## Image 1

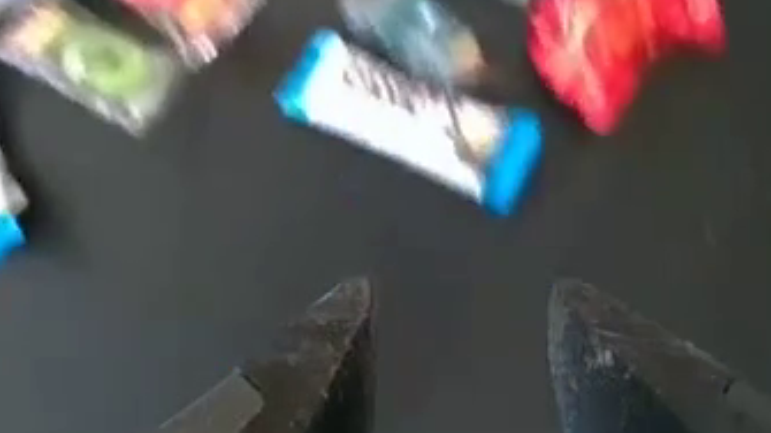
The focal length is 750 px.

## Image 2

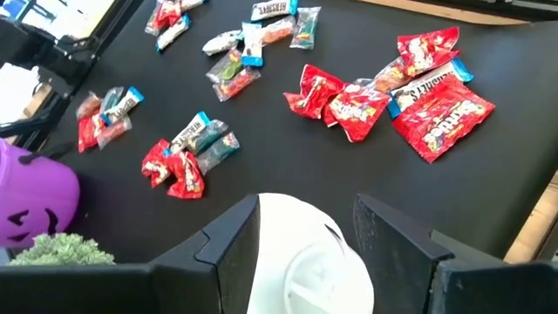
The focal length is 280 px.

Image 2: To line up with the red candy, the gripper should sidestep right.
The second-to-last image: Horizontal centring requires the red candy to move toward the left.
